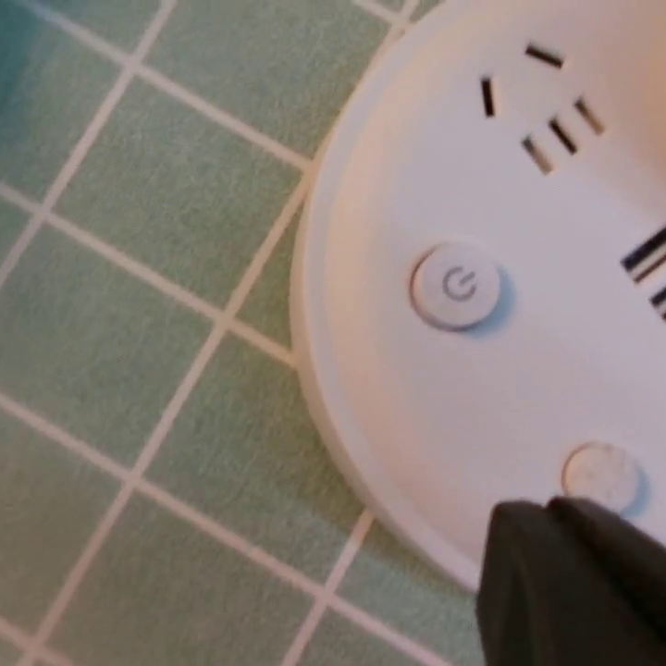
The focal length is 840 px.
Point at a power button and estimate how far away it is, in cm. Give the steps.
Location: (456, 285)
Opposite edges: (425, 318), (488, 255)
Span in pixels = sqrt((488 - 425)^2 + (318 - 255)^2) = 89 px
True span: about 1.5 cm
Distance = focal length * true span / span in pixels = 840 * 1.5 / 89 = 14.2 cm
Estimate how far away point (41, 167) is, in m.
0.181
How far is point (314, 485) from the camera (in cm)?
17.2
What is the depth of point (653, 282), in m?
0.145
